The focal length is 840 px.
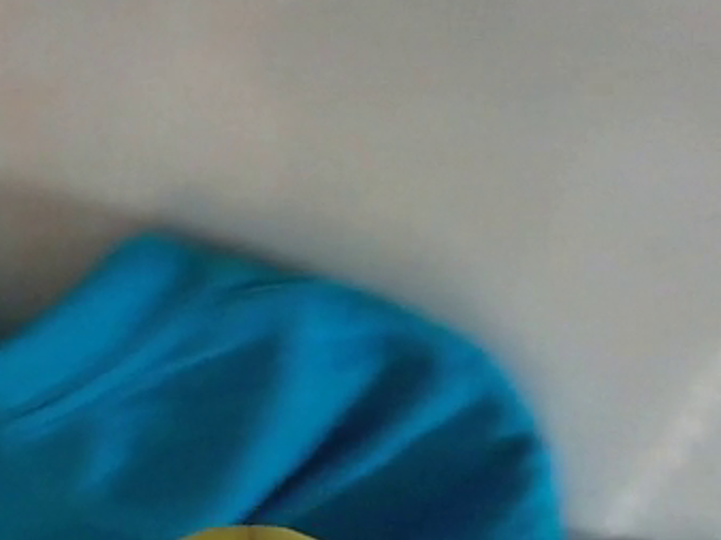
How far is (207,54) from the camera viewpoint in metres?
0.147

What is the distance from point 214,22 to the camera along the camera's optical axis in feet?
0.476

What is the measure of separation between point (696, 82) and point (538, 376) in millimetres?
58

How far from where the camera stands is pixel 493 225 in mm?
155

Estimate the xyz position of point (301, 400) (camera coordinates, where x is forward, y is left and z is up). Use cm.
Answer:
(15.4, 1.1, -2.4)

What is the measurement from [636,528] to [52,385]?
0.118m

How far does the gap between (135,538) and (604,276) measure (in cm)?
9.9

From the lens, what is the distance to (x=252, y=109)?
150 mm

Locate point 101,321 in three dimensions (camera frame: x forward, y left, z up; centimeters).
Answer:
(15.2, 4.8, -1.0)

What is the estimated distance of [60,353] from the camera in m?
0.151

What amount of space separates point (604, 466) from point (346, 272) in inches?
2.47

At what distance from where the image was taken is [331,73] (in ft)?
0.483

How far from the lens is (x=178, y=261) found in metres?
0.155

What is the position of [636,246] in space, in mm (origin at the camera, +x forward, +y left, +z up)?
(154, -47, 4)

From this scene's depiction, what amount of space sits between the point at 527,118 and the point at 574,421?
0.059 meters

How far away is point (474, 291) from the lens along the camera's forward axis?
0.159 meters

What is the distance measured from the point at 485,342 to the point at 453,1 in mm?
62

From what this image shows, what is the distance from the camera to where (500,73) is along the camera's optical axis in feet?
0.477
